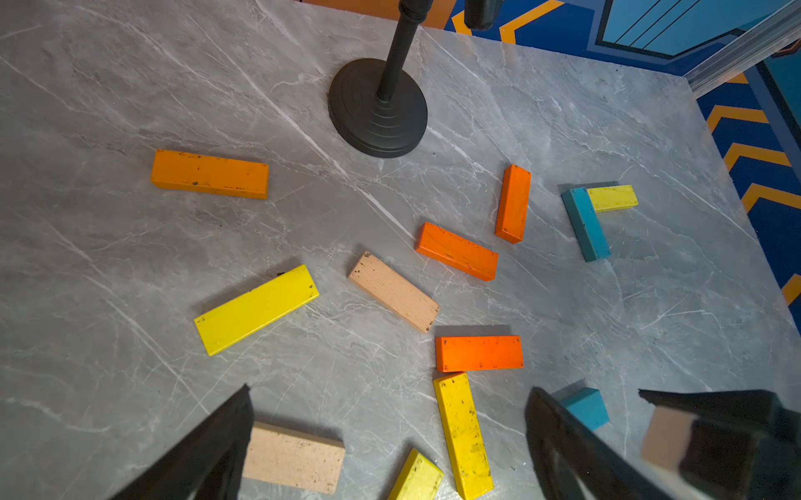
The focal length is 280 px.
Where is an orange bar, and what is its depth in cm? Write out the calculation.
Location: (510, 228)
Edges: (508, 241), (520, 167)
Apparent size = sqrt((520 - 508)^2 + (241 - 167)^2) = 75 px
Physical size ≈ 9.2 cm
Depth = focal length * physical size / apparent size = 280 * 9.2 / 75 = 34.3 cm
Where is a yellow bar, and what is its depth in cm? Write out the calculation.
Location: (271, 301)
Edges: (247, 292), (265, 326)
Apparent size = sqrt((265 - 247)^2 + (326 - 292)^2) = 38 px
Physical size ≈ 2.9 cm
Depth = focal length * physical size / apparent size = 280 * 2.9 / 38 = 21.4 cm
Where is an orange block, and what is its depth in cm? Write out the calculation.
Location: (440, 245)
Edges: (419, 235), (496, 269)
Apparent size = sqrt((496 - 419)^2 + (269 - 235)^2) = 84 px
Physical size ≈ 9.1 cm
Depth = focal length * physical size / apparent size = 280 * 9.1 / 84 = 30.3 cm
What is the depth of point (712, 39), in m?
0.519
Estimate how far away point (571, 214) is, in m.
0.367
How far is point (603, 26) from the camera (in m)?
0.455
